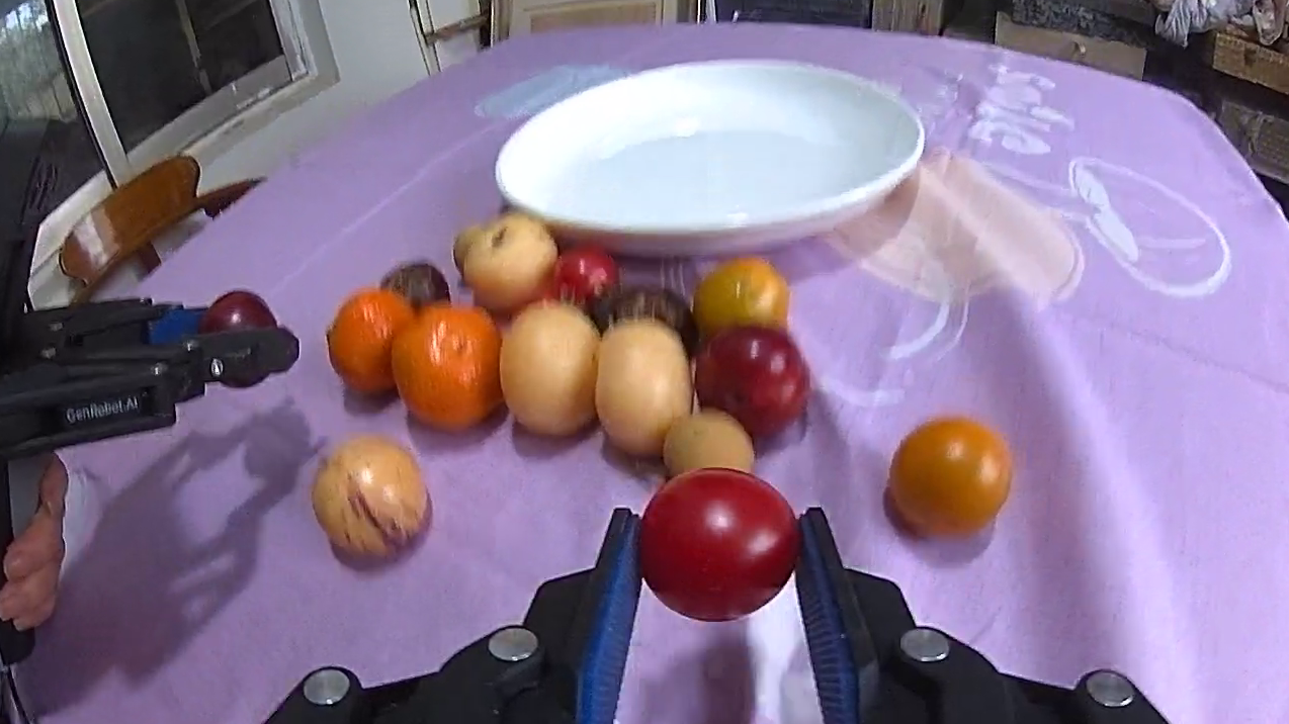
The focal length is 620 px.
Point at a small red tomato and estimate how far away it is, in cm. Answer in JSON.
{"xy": [719, 540], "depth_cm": 10.7}
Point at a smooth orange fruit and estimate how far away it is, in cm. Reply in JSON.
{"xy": [950, 467], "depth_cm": 17.4}
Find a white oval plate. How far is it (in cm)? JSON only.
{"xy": [719, 157], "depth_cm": 38.5}
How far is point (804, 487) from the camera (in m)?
0.21
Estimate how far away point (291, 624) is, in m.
0.18
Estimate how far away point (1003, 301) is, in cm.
25.3
